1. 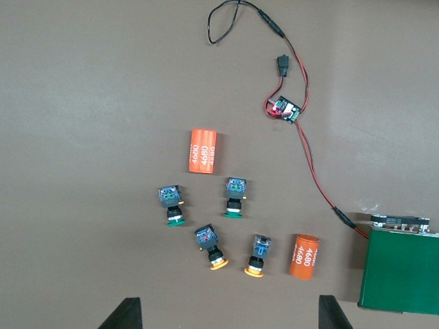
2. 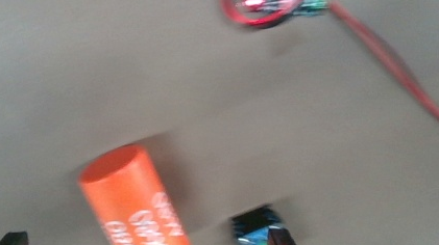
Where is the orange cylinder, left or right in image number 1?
Right.
